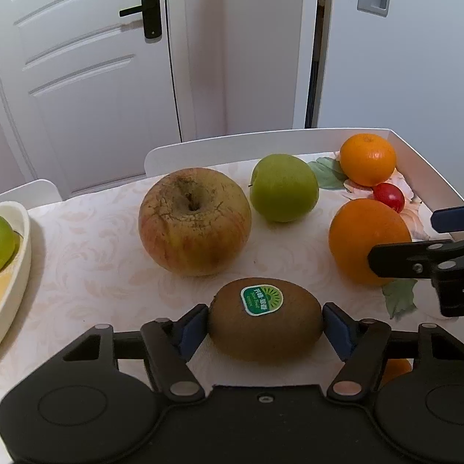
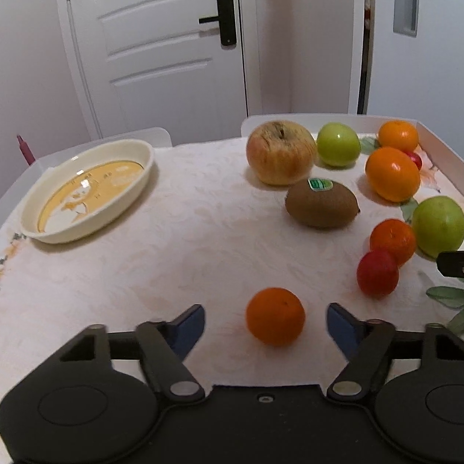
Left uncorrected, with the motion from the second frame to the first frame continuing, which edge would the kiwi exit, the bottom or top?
bottom
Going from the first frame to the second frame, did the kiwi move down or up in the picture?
up
